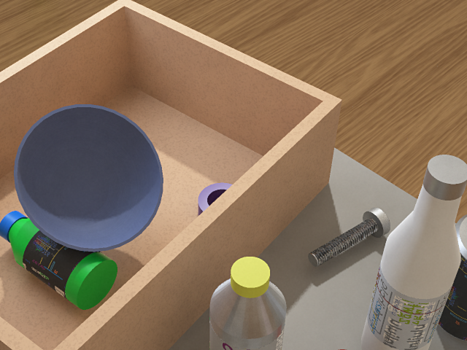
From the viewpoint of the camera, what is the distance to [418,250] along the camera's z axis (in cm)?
58.8

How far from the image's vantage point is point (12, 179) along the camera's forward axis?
2.792ft

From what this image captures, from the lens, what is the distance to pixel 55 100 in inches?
34.14

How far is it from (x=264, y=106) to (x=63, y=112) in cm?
22.4

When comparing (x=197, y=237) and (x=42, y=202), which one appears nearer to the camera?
(x=197, y=237)

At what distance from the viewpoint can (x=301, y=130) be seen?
744mm

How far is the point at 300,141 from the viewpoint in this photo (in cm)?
73.9

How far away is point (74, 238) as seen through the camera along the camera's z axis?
725 mm

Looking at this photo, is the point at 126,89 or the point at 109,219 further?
the point at 126,89

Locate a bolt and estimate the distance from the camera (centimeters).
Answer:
(352, 236), 78.1 centimeters

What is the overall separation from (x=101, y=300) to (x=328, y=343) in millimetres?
219

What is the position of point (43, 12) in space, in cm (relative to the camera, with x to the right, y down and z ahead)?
(-60.6, -52.0, 245.9)

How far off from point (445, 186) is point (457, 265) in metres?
0.09

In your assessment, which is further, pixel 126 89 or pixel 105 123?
pixel 126 89

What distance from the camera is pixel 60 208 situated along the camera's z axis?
744 millimetres

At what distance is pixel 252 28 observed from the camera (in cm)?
242.5

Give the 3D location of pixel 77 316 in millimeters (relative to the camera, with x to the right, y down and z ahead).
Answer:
(-147, 133, 727)

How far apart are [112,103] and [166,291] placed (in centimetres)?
36.6
